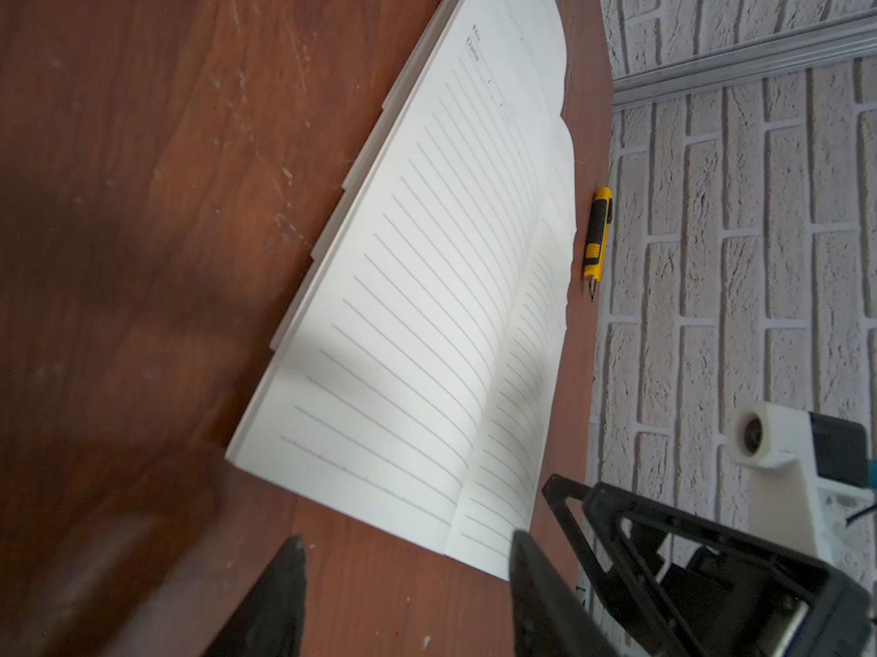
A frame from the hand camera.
Query: Along the hand's own axes, what displacement gets it to the notebook at (437, 317)? Answer in a sentence.
Result: I'd say 10 millimetres right, 11 millimetres up and 86 millimetres forward.
